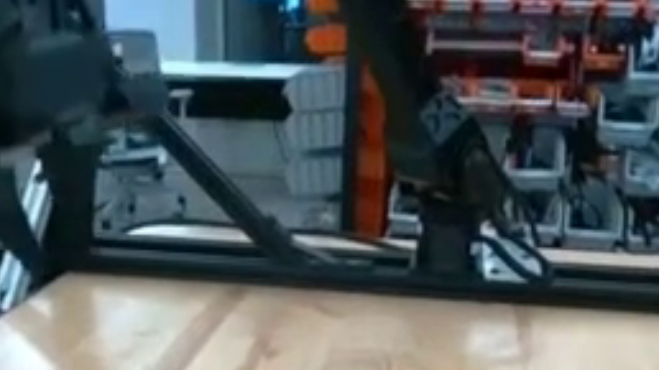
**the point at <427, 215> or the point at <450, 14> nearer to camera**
Of the point at <427, 215> and the point at <450, 14>, the camera is closer to the point at <427, 215>.

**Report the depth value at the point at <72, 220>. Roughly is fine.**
In camera coordinates, the point at <72, 220> has a depth of 760 millimeters.

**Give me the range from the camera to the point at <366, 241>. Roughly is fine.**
From the viewpoint of this photo, the point at <366, 241> is 822 millimeters away.

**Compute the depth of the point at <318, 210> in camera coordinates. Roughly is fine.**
The point at <318, 210> sits 2717 millimeters from the camera.

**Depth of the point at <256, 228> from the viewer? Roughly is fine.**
From the look of it, the point at <256, 228> is 736 millimeters from the camera.

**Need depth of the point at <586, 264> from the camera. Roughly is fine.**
Seen from the camera, the point at <586, 264> lies at a depth of 769 millimeters.

